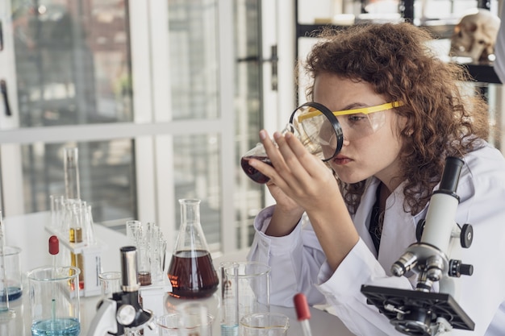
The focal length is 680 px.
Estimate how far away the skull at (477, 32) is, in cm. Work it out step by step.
Edge pixels: (488, 10), (474, 62)
Physical span ~ 20.0 cm
Span in the image = sqrt((488 - 474)**2 + (62 - 10)**2) = 54 px
Depth = focal length * physical span / span in the image = 680 * 20.0 / 54 = 251.9 cm
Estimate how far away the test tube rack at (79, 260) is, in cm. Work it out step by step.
Edge pixels: (48, 225), (89, 296)
Physical span ~ 17.8 cm
Span in the image = sqrt((89 - 48)**2 + (296 - 225)**2) = 82 px
Depth = focal length * physical span / span in the image = 680 * 17.8 / 82 = 147.6 cm
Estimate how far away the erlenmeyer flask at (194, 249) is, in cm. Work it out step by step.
Edge pixels: (179, 199), (199, 298)
Physical span ~ 21.4 cm
Span in the image = sqrt((199 - 179)**2 + (298 - 199)**2) = 101 px
Depth = focal length * physical span / span in the image = 680 * 21.4 / 101 = 144.1 cm
